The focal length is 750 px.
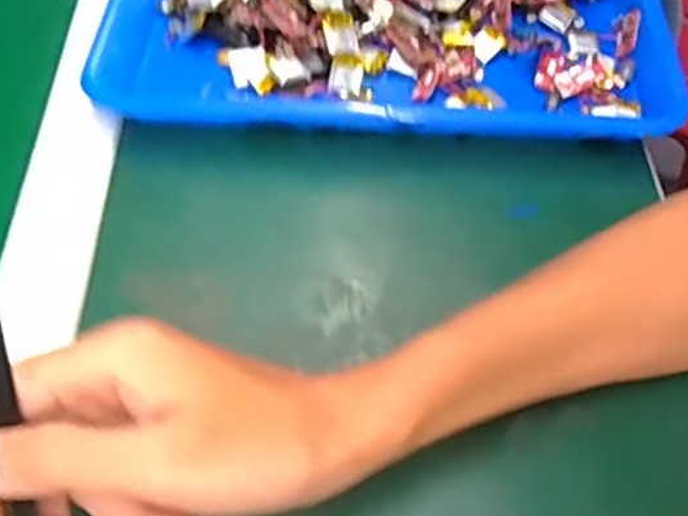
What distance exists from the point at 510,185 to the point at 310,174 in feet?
0.361

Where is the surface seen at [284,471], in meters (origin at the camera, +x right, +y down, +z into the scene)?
(-0.020, 0.072, 0.249)

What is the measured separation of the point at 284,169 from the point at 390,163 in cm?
5.9

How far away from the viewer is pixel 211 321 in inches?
14.27

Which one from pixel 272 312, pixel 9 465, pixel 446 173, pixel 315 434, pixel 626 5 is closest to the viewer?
pixel 9 465

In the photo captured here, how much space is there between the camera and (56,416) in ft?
0.848

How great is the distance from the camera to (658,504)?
0.296m

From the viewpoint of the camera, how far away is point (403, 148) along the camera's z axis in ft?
1.384

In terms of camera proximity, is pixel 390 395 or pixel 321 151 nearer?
pixel 390 395

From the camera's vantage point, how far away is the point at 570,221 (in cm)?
40.1

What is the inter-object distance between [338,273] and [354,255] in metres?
0.014

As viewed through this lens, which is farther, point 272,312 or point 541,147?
point 541,147

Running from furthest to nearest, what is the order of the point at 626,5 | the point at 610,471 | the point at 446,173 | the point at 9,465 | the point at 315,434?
the point at 626,5
the point at 446,173
the point at 610,471
the point at 315,434
the point at 9,465

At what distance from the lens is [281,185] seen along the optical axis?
41.7 cm

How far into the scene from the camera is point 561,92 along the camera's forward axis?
439mm

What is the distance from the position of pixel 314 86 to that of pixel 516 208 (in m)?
0.138

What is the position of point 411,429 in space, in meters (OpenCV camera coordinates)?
(0.025, 0.063, 0.271)

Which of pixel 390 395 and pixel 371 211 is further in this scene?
pixel 371 211

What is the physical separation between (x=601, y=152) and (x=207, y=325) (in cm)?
23.7

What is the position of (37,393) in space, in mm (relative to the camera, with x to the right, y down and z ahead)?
(-101, 45, 256)

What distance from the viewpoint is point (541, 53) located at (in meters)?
0.454

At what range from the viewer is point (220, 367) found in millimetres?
257

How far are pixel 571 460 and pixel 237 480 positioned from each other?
146 millimetres
